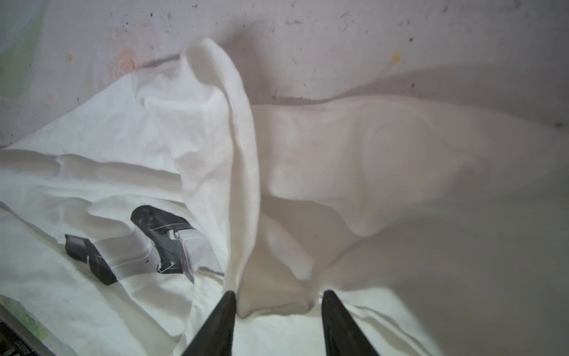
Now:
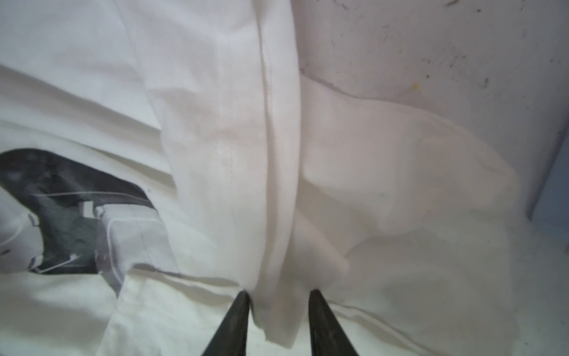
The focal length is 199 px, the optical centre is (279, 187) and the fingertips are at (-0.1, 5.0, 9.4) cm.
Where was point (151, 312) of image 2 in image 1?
[210, 298]
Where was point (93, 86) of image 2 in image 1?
[159, 161]
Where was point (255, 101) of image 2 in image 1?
[226, 144]
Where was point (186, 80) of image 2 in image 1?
[189, 145]
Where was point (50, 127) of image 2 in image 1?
[144, 193]
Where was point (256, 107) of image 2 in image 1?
[227, 149]
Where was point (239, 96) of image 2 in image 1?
[217, 145]
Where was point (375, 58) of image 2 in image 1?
[340, 52]
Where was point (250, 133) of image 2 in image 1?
[222, 170]
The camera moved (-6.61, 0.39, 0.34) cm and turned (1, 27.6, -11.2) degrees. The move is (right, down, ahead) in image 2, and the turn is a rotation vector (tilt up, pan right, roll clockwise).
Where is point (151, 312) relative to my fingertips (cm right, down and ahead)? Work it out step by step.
In image 1: (210, 298)
Lens distortion: small
With the camera's turn undone = (210, 298) rotated by (-1, -27.6, 11.2) degrees = (30, 317)
Parallax in x = 30 - 151 = -121 px
Pixels from centre = 30 - 279 = -249 px
Depth = (focal length * move right - pixels from centre * move ahead) / parallax = (199 * (-6.61) - (-249) * 0.34) / (-121) = (-1315.39 - (-84.66)) / (-121) = -1230.73 / (-121) = 10.2 cm
Right of the camera ≈ -6.6 cm
Down from the camera ≈ 6.0 cm
Offset = (right, down, depth) - fingertips = (-6.6, 6.0, 10.2) - (-0.1, 5.0, 9.4) = (-6.5, 1.0, 0.8) cm
Would the fingertips close on that exact spot? no
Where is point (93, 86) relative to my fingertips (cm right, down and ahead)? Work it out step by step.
In image 1: (159, 161)
Lens distortion: small
With the camera's turn undone = (159, 161) rotated by (-1, -27.6, 11.2) degrees = (-31, 99)
Parallax in x = -31 - 93 = -124 px
Pixels from centre = -31 - 279 = -310 px
Depth = (focal length * move right - pixels from centre * move ahead) / parallax = (199 * (-6.61) - (-310) * 0.34) / (-124) = (-1315.39 - (-105.4)) / (-124) = -1209.99 / (-124) = 9.8 cm
Right of the camera ≈ -9.2 cm
Down from the camera ≈ -4.7 cm
Offset = (right, down, depth) - fingertips = (-9.2, -4.7, 9.8) - (-0.1, 5.0, 9.4) = (-9.1, -9.7, 0.4) cm
Would the fingertips close on that exact spot? no
